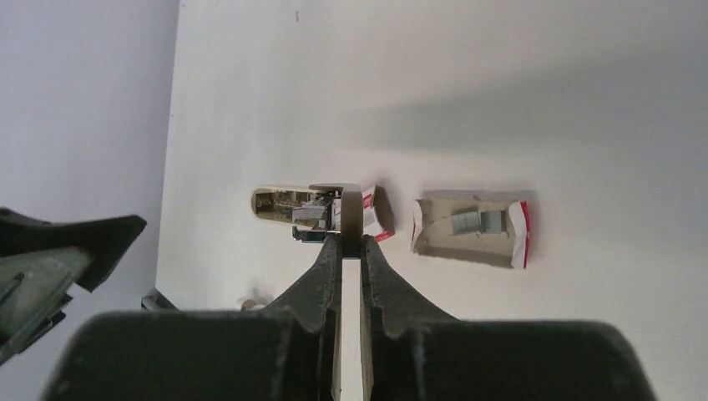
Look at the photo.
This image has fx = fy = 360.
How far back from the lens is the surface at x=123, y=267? 69.6 cm
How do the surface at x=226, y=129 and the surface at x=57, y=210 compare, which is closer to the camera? The surface at x=226, y=129
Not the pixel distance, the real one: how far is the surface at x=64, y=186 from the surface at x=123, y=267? 18.2 cm
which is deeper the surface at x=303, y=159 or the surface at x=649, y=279 The surface at x=303, y=159
